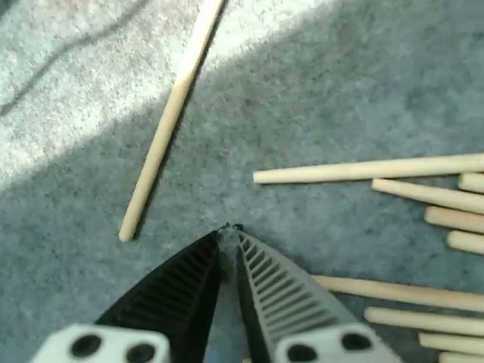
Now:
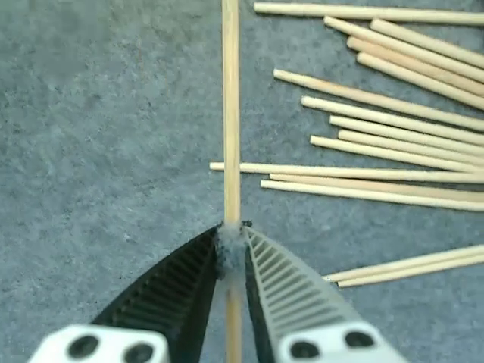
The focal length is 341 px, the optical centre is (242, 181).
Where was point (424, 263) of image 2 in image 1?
out of view
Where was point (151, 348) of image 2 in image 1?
on the gripper
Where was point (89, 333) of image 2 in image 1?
on the gripper
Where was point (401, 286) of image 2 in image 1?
out of view
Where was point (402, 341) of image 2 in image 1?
out of view
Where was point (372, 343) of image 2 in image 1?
on the gripper
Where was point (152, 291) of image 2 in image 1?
on the gripper
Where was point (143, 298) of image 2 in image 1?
on the gripper
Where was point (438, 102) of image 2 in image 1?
out of view
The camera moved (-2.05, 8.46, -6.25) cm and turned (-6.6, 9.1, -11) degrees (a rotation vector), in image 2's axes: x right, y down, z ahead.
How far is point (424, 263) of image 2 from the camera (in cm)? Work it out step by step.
Match in image 1: out of view, so can't triangulate
Estimated depth: about 21.7 cm
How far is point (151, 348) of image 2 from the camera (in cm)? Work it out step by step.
Match in image 1: it moves with the camera, so can't triangulate
Estimated depth: about 7.3 cm
